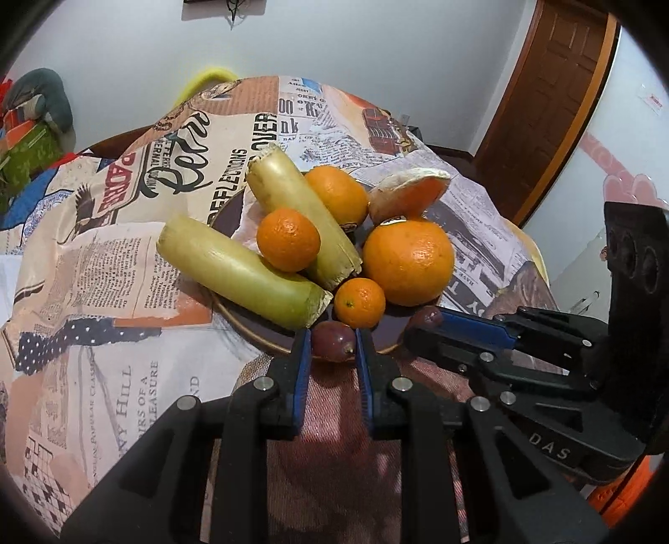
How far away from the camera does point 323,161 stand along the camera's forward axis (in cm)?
34.2

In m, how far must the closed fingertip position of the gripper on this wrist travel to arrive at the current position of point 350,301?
0.033

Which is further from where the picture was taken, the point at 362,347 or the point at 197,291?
the point at 197,291

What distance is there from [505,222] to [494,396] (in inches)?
15.29

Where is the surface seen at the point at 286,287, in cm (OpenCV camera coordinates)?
(-2.8, 1.0, 14.2)

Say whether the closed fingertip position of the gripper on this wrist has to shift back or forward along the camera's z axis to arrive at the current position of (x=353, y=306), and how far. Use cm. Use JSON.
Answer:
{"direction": "forward", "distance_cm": 2.6}

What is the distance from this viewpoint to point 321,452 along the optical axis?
0.377 ft

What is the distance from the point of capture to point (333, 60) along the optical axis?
1094mm

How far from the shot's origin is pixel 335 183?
7.58 inches

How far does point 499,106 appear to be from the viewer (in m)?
1.497

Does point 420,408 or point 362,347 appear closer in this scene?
point 420,408

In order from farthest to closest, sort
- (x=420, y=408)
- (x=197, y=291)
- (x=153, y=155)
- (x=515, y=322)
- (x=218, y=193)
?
(x=153, y=155), (x=218, y=193), (x=197, y=291), (x=515, y=322), (x=420, y=408)

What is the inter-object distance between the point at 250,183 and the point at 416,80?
1.788m

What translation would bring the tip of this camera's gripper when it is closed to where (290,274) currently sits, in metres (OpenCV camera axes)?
(-0.025, -0.032, 0.017)

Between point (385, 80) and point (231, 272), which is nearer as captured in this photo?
point (231, 272)

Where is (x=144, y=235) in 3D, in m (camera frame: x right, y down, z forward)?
(-0.162, -0.029, 0.173)

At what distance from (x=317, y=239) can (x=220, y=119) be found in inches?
16.10

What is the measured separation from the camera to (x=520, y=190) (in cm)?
159.2

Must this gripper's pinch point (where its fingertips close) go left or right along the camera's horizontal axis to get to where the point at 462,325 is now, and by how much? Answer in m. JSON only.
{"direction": "right", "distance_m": 0.075}

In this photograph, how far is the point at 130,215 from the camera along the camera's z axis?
0.184 m

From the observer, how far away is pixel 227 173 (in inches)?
10.89

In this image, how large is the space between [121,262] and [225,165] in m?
0.205

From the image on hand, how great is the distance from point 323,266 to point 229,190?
14.9 centimetres

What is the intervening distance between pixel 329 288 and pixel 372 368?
0.288 ft

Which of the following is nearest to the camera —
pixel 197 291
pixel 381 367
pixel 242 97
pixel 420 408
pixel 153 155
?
pixel 420 408

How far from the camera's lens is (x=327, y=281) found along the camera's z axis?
0.169m

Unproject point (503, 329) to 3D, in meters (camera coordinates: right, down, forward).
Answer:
(0.094, 0.033, 0.119)
